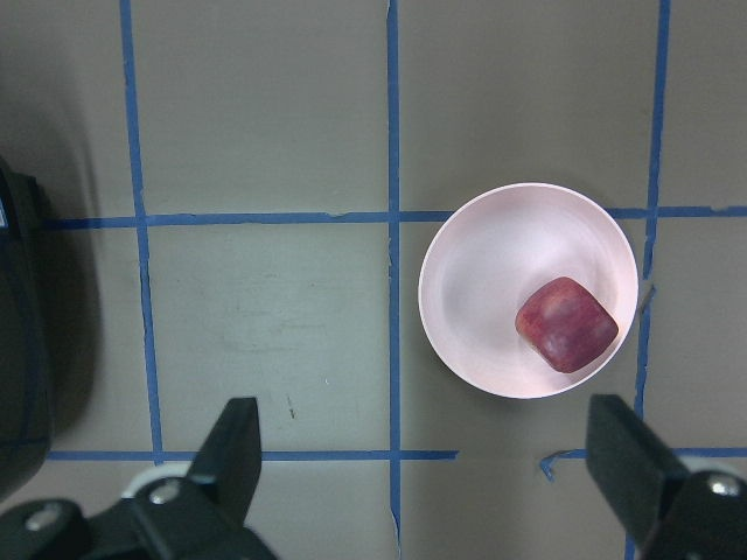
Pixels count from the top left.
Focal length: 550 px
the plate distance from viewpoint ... 514 mm
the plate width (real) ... 196 mm
